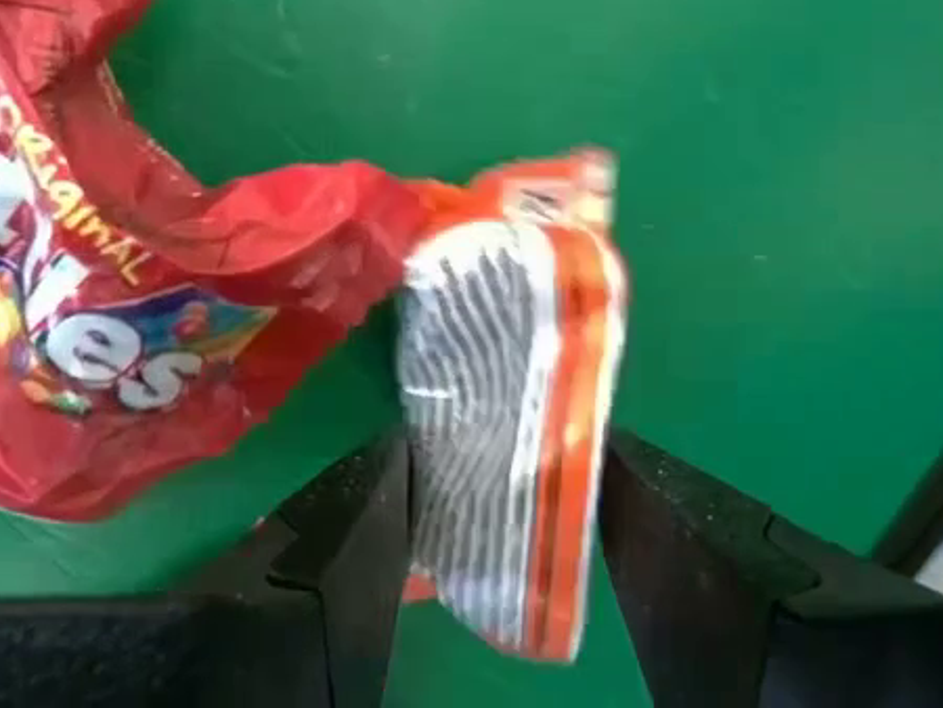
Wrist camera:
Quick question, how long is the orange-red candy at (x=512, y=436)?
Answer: close to 69 mm
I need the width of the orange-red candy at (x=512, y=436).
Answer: I'd put it at 30 mm.
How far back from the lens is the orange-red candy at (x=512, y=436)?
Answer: Maybe 91 mm.
